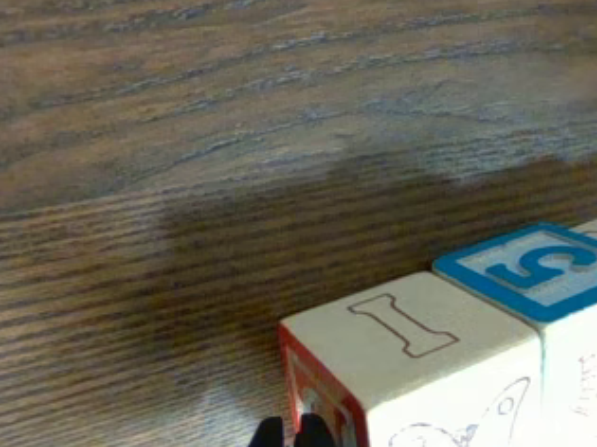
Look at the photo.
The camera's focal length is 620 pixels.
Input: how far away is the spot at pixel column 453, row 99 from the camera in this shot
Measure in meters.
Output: 0.109m
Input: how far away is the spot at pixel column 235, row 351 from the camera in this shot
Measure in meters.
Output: 0.104m
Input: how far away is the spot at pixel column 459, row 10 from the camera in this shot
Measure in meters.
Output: 0.105m
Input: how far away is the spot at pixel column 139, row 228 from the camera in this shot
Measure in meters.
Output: 0.092m
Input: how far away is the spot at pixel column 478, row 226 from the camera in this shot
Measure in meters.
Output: 0.119m
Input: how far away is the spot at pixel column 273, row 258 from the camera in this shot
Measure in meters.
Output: 0.102m
